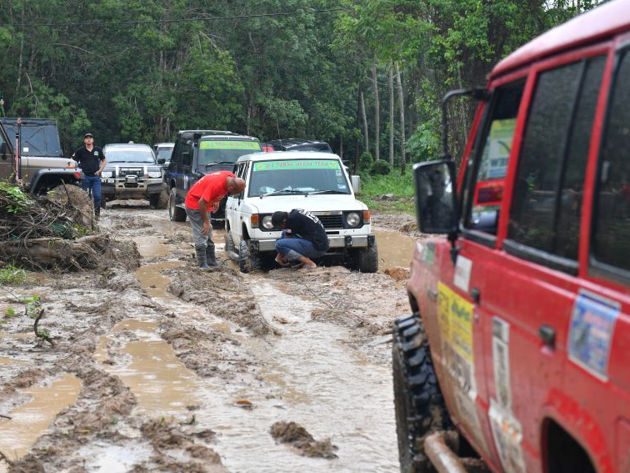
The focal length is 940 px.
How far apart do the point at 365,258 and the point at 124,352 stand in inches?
223

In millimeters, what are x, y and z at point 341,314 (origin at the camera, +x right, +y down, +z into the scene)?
(280, 834, 9991)

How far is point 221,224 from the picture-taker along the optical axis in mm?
21695

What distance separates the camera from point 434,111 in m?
25.0

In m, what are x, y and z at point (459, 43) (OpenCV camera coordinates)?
(3.43, -4.57, 22.24)

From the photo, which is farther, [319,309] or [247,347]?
[319,309]

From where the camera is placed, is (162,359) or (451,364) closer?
(451,364)

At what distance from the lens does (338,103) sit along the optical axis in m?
48.0

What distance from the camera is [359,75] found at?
47.0 m

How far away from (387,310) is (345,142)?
41869 mm

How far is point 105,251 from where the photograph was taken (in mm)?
14097

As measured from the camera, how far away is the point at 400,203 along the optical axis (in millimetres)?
29069

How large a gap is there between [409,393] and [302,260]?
859cm

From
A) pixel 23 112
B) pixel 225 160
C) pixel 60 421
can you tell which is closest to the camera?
pixel 60 421

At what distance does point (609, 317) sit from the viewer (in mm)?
2228

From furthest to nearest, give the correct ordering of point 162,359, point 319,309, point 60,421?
point 319,309
point 162,359
point 60,421

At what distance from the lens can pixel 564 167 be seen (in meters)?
2.76

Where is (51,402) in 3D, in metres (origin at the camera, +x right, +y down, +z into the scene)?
(-1.88, 1.18, 6.69)

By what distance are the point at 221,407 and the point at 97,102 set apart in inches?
1560

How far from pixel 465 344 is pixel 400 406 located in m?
1.20

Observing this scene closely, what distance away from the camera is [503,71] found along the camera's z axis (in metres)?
3.46

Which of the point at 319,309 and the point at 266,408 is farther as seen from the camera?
the point at 319,309

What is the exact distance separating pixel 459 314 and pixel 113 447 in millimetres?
2779
